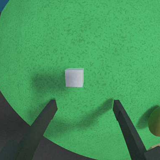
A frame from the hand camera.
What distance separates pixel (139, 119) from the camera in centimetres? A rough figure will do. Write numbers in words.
twelve centimetres

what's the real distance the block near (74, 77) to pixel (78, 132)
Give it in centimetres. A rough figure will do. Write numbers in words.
thirteen centimetres

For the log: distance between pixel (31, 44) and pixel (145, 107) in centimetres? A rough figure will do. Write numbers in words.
twenty-four centimetres

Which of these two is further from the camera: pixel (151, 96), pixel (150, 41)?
pixel (151, 96)

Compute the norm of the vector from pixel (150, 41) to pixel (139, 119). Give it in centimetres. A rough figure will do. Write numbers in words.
sixteen centimetres

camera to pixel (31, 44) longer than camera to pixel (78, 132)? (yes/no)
no

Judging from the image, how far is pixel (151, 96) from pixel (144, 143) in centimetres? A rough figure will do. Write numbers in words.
twenty-three centimetres

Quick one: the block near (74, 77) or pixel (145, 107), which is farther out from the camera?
pixel (145, 107)

